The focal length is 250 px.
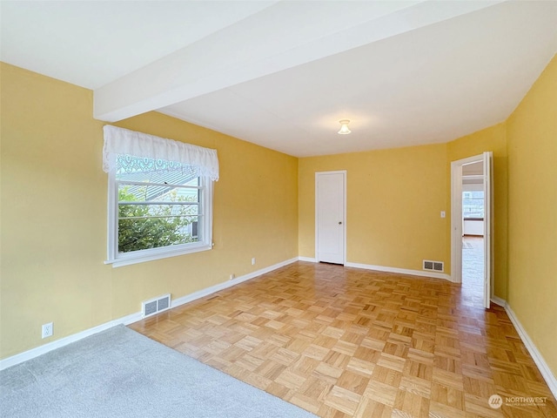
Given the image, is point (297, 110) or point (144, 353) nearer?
point (144, 353)

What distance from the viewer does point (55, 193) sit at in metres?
2.27

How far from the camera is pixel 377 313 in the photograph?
3074mm

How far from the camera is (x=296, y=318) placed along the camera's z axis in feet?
9.73

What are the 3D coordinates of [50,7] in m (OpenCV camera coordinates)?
(-1.29, -1.14, 1.44)

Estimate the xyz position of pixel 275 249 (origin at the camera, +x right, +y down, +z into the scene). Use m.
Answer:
(-0.06, 0.83, 5.21)

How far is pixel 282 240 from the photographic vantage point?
5434mm

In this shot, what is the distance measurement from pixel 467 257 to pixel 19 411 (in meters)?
7.83

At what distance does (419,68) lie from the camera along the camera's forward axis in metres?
1.99

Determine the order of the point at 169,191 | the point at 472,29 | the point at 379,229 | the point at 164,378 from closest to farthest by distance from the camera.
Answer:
the point at 472,29 < the point at 164,378 < the point at 169,191 < the point at 379,229

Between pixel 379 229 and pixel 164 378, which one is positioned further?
pixel 379 229

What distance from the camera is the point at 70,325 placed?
238 centimetres

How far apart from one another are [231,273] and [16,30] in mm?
3438

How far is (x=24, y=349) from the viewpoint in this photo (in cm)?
212

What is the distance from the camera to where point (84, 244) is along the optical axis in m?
2.48

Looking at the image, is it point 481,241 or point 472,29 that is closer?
point 472,29

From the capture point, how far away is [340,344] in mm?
2400

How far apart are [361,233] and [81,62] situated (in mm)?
4913

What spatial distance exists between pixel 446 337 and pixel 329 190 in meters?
3.57

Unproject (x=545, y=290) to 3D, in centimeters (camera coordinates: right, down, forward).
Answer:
(212, 65, 202)

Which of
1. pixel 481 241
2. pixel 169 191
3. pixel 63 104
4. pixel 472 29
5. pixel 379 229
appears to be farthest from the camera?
pixel 481 241

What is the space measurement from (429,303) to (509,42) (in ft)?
9.65

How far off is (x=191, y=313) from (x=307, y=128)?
2878 millimetres
